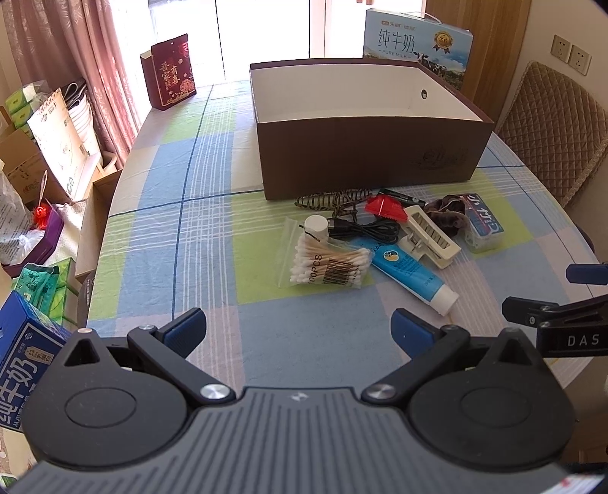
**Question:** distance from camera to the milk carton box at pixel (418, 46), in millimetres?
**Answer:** 523

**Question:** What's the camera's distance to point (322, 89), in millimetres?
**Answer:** 482

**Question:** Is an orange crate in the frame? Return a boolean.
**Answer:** False

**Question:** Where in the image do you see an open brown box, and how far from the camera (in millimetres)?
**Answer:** (365, 152), 329 millimetres

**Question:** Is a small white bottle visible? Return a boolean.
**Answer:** True

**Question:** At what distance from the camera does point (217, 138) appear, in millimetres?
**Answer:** 473

